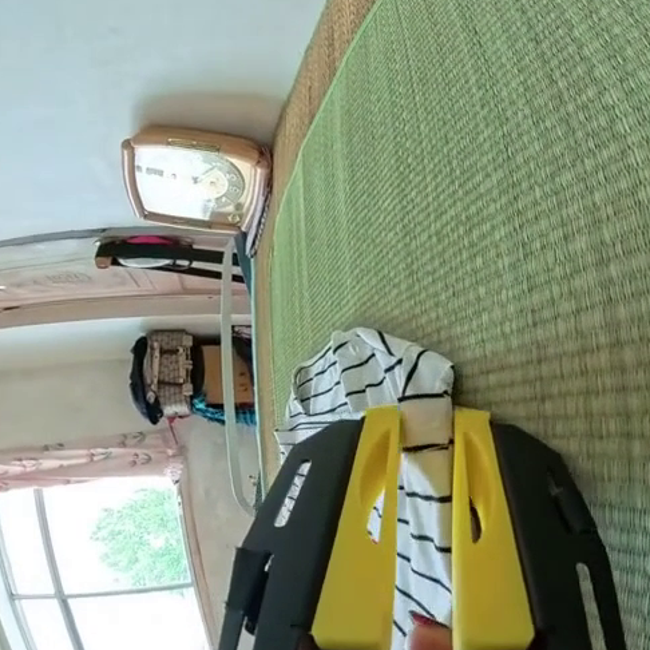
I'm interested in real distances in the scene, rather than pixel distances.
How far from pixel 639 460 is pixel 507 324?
72mm

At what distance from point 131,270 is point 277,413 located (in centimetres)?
107.4

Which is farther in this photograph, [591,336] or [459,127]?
[459,127]

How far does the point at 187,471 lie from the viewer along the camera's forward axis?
8.052ft

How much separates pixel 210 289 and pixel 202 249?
2.095 feet

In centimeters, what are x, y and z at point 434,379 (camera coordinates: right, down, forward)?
(4.7, 2.3, 15.7)

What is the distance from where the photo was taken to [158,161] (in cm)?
76.1

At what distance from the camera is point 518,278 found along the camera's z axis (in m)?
0.128

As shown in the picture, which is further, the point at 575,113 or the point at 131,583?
the point at 131,583

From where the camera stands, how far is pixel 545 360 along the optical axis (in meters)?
0.112

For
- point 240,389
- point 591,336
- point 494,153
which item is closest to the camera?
point 591,336

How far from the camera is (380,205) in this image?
0.855 ft

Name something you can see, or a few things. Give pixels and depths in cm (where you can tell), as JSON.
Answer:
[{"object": "window", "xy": [111, 583]}, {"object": "clock", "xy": [194, 181], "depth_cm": 85.0}, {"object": "striped cloth", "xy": [367, 372]}]

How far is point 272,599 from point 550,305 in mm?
118

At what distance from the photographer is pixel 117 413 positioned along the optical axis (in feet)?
7.952

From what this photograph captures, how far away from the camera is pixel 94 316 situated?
1745 mm

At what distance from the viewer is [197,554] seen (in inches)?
91.92

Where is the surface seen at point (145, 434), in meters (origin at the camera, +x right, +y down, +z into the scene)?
(-1.258, 0.663, 2.421)
